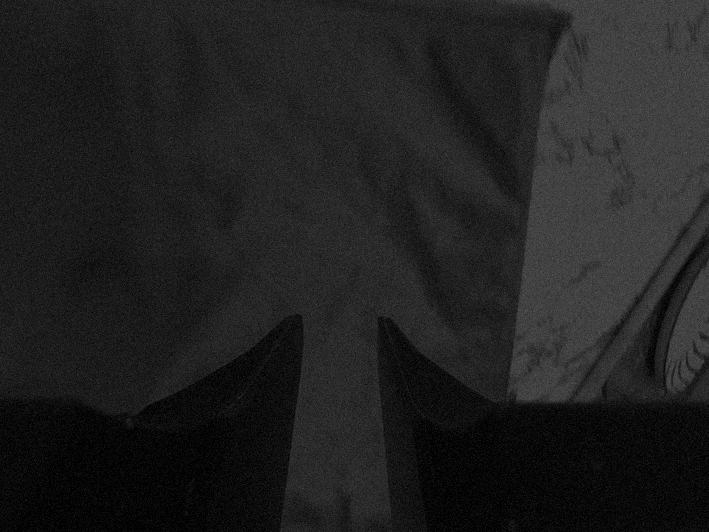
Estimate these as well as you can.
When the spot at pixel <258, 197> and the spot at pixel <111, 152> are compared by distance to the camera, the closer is the spot at pixel <111, 152>.
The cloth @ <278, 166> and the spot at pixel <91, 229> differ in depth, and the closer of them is the spot at pixel <91, 229>.
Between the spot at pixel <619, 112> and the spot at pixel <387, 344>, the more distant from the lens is the spot at pixel <619, 112>.
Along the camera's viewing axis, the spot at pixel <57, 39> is 13.3 centimetres out.
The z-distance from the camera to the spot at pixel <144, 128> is 15.3 centimetres.
